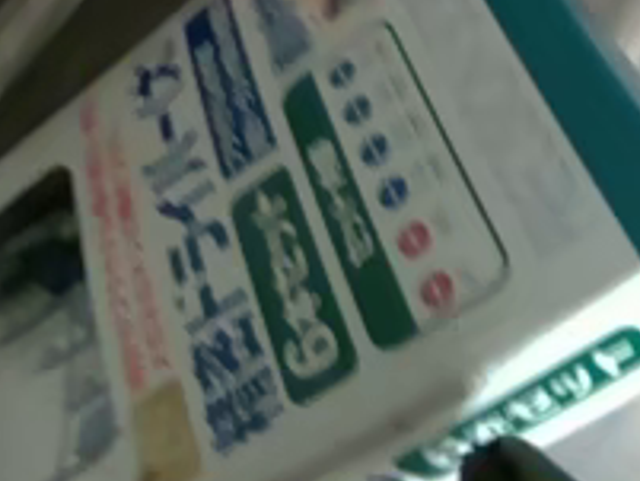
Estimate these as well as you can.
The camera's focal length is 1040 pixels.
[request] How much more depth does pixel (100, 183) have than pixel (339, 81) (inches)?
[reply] 0.8in.
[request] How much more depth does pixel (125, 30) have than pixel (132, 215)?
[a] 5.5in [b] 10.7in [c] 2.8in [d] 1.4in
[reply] d
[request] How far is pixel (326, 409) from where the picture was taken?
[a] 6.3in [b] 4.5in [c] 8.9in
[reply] b
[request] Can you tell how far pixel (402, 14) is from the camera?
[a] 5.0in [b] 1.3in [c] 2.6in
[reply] a
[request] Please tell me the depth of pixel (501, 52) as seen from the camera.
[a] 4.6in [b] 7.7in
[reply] a
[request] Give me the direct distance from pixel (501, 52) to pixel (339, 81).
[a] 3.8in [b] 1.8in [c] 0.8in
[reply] c
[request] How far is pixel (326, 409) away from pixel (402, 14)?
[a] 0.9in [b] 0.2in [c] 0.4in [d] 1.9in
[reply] d
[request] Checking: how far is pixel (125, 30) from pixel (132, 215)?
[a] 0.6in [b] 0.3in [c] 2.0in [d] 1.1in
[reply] c
